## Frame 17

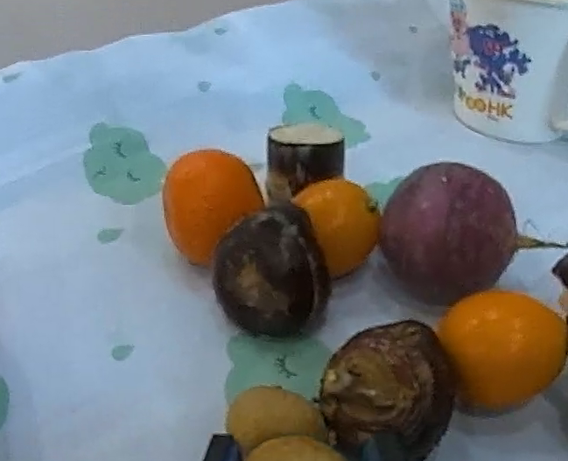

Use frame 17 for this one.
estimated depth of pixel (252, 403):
13.7 centimeters
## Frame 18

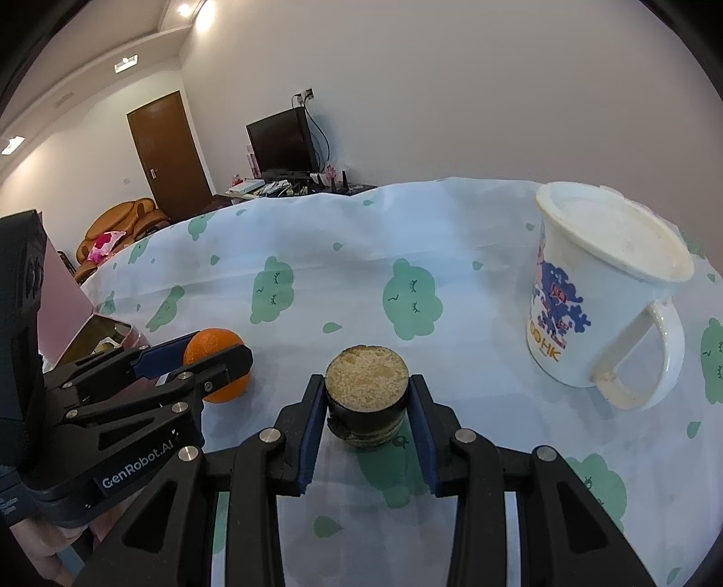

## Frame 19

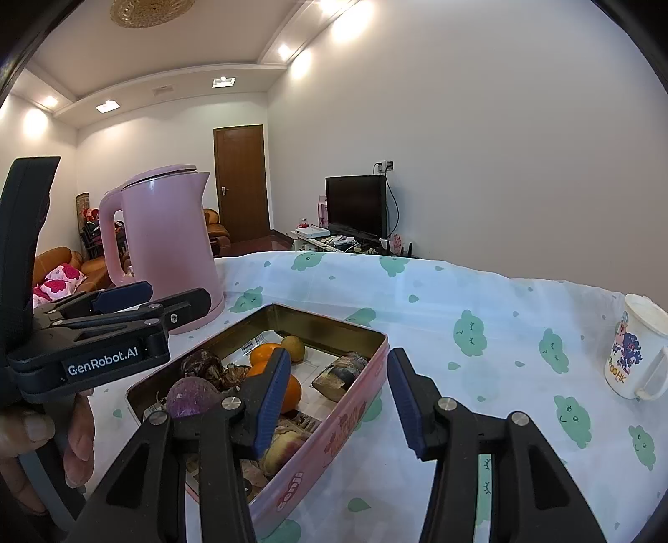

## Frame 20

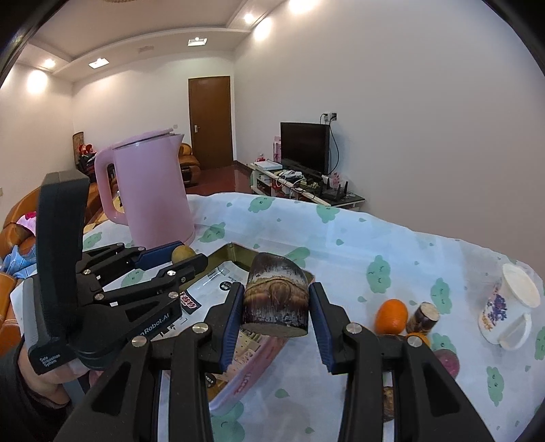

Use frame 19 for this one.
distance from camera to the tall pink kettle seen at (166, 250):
27.9 centimeters
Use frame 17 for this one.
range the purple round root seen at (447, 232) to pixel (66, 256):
17.0 centimeters
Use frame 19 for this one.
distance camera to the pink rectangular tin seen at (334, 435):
15.1 centimeters
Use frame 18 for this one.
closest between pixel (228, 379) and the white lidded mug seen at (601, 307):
the white lidded mug seen at (601, 307)
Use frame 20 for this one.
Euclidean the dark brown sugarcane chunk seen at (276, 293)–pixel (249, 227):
31.3 centimeters
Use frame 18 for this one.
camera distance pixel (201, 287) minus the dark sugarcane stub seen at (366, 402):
15.8 centimeters
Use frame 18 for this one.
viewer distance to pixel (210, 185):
347.7 centimeters
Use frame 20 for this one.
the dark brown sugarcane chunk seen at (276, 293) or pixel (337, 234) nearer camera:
the dark brown sugarcane chunk seen at (276, 293)
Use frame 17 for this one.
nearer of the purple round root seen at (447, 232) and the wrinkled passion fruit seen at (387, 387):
the wrinkled passion fruit
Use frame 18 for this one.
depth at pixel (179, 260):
27.1 centimeters
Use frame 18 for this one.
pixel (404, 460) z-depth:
12.3 centimeters
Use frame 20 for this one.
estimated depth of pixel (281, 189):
201.6 centimeters
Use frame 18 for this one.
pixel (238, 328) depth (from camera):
21.6 centimeters
